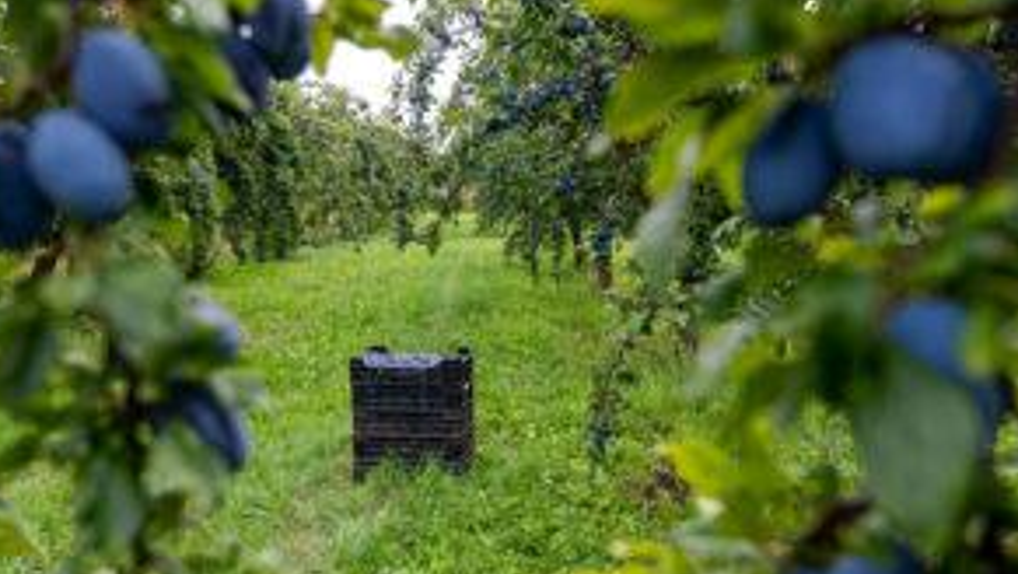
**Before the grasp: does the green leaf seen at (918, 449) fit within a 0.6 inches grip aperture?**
No.

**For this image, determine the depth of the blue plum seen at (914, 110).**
Approximately 16.1 inches.

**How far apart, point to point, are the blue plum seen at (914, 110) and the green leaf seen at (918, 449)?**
Approximately 4.2 inches.

